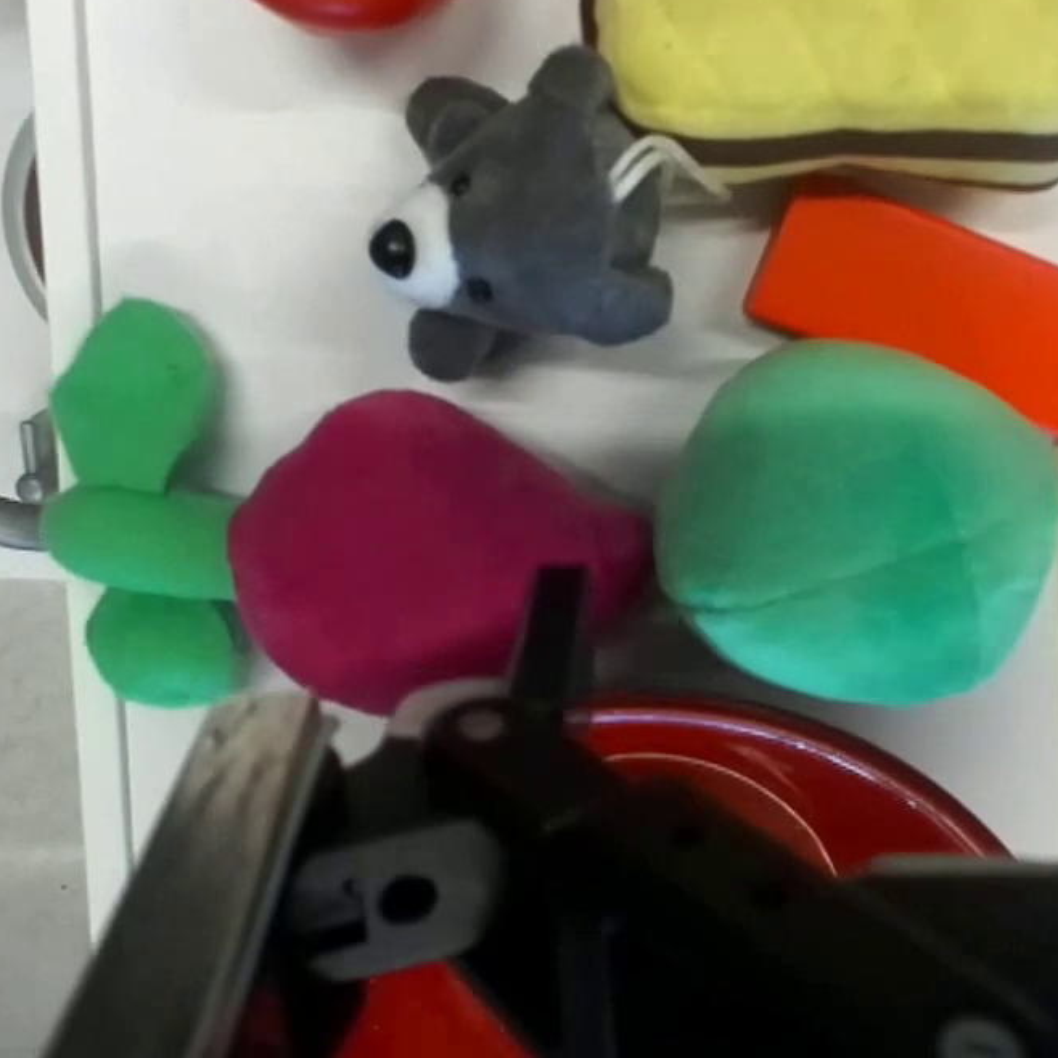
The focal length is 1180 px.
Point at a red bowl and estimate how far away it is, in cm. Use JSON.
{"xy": [857, 801], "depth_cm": 21.8}
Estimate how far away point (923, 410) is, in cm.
18.5
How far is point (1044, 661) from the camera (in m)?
0.249
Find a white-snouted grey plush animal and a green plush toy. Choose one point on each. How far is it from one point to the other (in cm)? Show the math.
White-snouted grey plush animal: pixel (545, 229), depth ≈ 17.5 cm
Green plush toy: pixel (857, 529), depth ≈ 17.5 cm
Gap across the image ≈ 6.4 cm
Depth gap = 17.5 - 17.5 = 0.0 cm
Straight-line distance = √(gap across the image² + depth gap²) = √(6.4² + 0.0²) = 6.4 cm
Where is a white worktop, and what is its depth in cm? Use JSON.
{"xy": [237, 176], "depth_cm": 22.3}
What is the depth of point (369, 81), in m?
0.220
